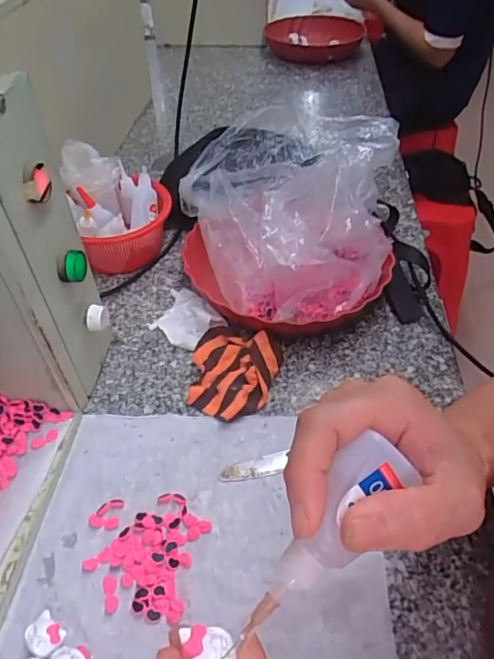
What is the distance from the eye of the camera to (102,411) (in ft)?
1.61

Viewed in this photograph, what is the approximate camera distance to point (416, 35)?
1504 mm

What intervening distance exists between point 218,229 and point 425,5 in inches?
42.40

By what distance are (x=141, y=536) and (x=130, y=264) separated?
353 mm

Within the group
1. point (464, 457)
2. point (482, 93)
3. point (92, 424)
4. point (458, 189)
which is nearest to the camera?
point (464, 457)

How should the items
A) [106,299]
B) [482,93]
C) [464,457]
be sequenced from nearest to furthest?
[464,457], [106,299], [482,93]

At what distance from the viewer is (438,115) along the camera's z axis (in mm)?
1380

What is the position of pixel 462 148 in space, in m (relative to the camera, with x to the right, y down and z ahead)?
(0.671, -0.563, 1.516)

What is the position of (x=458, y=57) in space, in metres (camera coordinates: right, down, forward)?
(0.569, -0.732, 1.312)

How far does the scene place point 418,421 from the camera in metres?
0.20

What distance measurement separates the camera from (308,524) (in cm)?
17.5

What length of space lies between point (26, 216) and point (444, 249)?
3.460 feet

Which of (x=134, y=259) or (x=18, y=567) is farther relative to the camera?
(x=134, y=259)

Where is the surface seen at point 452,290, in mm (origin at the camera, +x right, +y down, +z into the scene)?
(523, -99, 1244)

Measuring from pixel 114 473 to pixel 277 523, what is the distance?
15.2 centimetres

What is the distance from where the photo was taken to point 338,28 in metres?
1.21

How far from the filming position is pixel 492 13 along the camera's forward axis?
51.30 inches

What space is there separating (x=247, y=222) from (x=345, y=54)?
2.529 ft

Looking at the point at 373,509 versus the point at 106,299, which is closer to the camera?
the point at 373,509

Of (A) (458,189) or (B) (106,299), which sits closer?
(B) (106,299)

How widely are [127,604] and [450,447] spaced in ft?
0.94

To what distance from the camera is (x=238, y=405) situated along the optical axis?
18.85 inches

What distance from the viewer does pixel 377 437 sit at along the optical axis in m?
0.19
